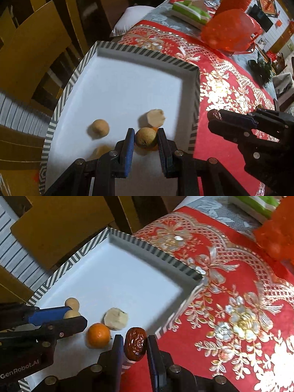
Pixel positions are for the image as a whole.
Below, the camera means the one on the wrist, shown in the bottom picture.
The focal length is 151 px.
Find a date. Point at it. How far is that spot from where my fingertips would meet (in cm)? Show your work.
Where the fingertips would meet: pixel (133, 341), depth ≈ 12.9 cm
Date: pixel (135, 344), depth ≈ 11.4 cm
Ahead = object depth - fingertip depth = 11.4 - 12.9 = -1.5 cm
Right of the fingertips ≈ 0.1 cm
Down from the fingertips ≈ -0.2 cm
Straight-line distance = sqrt(ahead^2 + right^2 + down^2) = sqrt((-1.5)^2 + 0.1^2 + (-0.2)^2) = 1.5 cm
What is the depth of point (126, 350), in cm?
11.3
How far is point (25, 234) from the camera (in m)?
0.45
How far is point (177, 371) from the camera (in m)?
0.07
